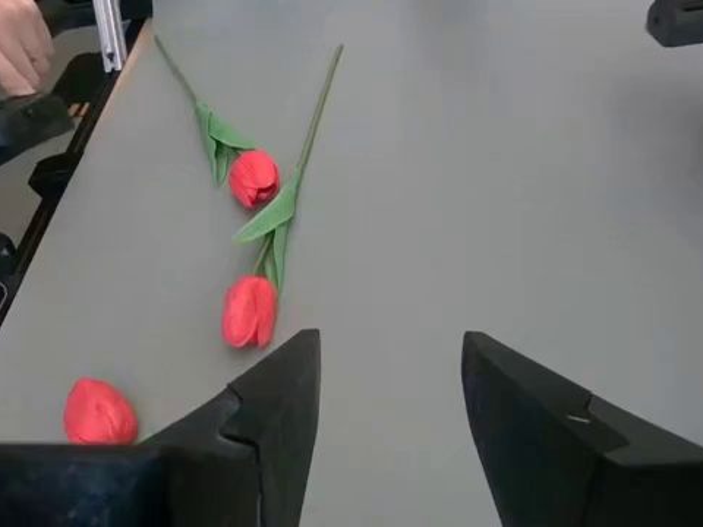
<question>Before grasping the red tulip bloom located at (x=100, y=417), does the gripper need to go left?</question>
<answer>Yep.</answer>
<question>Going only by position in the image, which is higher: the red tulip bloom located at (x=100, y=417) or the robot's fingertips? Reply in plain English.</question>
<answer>The robot's fingertips are higher in the image.</answer>
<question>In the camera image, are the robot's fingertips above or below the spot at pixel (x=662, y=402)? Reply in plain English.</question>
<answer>In the camera image, the robot's fingertips are above the spot at pixel (x=662, y=402).</answer>
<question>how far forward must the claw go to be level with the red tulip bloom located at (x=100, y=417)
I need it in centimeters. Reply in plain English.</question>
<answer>Looking down the gripper's axis, the fingertips are behind the red tulip bloom located at (x=100, y=417) by 11.2 centimeters.</answer>
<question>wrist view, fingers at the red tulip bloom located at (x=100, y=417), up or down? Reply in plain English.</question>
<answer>Going by the hand-eye camera, the hand must shift toward the red tulip bloom located at (x=100, y=417) down.</answer>
